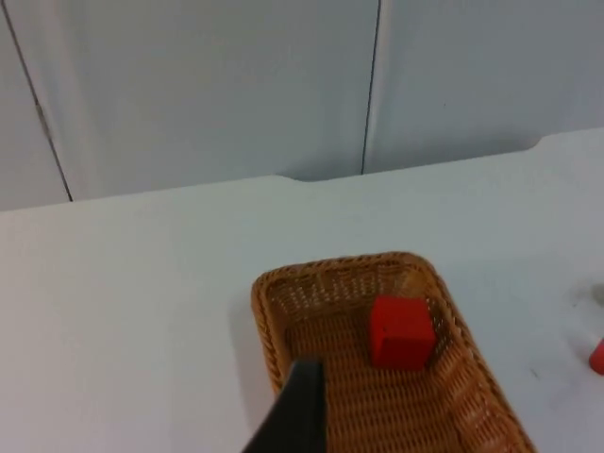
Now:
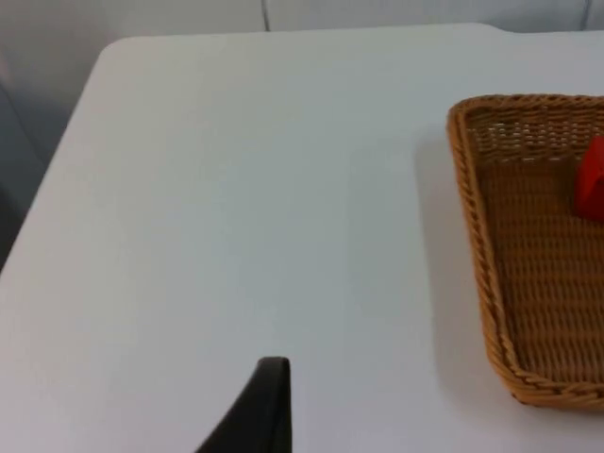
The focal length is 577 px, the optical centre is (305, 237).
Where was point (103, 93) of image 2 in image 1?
out of view
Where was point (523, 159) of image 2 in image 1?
[324, 314]
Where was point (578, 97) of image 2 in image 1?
[361, 257]
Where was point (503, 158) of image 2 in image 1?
[307, 315]
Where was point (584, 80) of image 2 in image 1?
[369, 223]
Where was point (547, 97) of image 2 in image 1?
[335, 261]
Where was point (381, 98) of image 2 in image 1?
[194, 262]
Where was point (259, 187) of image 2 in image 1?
[74, 383]
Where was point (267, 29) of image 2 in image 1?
[71, 199]
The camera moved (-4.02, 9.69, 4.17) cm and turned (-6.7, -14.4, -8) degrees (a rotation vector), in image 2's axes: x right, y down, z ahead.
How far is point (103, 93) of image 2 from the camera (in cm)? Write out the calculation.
Match in image 1: out of view, so can't triangulate
Depth by eye ≈ 66.7 cm
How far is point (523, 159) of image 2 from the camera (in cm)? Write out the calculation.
Match in image 1: (324, 314)
Lens distortion: small
With the camera's turn undone = (324, 314) rotated by (6.7, 14.4, 8) degrees = (466, 260)
Disparity in y = 260 - 159 = 101 px
Pixels from centre = 260 - 237 = 23 px
Depth = (focal length * move down - pixels from centre * move ahead) / disparity = (577 * 9.69 - 23 * 4.17) / 101 = (5591.13 - 95.91) / 101 = 5495.22 / 101 = 54.4 cm
